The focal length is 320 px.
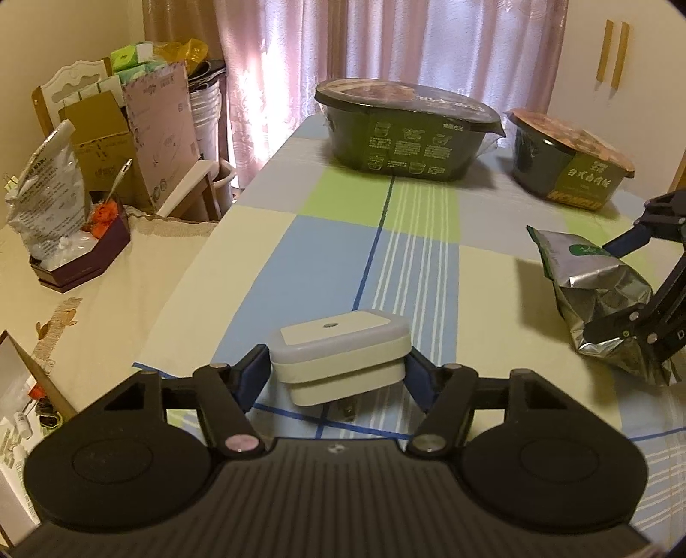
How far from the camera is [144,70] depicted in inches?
25.39

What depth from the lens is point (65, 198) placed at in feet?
1.884

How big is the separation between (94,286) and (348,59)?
1.145 m

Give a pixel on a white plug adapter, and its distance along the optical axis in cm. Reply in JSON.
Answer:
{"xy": [344, 356], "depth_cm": 12.2}

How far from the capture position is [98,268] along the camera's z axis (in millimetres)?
575

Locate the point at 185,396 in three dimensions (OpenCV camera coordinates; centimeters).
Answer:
(-4.7, 3.8, 8.7)

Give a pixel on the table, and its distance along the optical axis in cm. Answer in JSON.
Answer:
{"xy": [410, 266], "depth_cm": 24.4}

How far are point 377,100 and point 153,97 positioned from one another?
2.535 ft

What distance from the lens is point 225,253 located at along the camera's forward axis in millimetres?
244

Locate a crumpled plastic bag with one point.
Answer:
[47,192]

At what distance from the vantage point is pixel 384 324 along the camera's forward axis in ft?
0.427

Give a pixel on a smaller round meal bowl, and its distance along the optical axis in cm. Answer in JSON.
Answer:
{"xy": [569, 157], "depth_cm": 27.3}

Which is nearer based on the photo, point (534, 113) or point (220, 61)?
point (534, 113)

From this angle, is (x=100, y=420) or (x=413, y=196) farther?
(x=413, y=196)

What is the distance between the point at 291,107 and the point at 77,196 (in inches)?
35.62

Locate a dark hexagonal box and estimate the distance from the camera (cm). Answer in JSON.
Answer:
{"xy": [81, 261], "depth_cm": 54.2}

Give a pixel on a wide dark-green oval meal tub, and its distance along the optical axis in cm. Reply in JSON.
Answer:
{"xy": [408, 128], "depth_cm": 28.5}

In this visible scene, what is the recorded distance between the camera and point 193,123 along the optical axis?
100.7 centimetres

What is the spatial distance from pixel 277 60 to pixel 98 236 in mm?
955

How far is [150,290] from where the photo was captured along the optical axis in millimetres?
556

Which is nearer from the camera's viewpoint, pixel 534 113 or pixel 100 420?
pixel 100 420

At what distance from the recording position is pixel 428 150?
30.4 cm

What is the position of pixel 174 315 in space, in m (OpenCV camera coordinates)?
(-0.112, 0.029, 0.200)
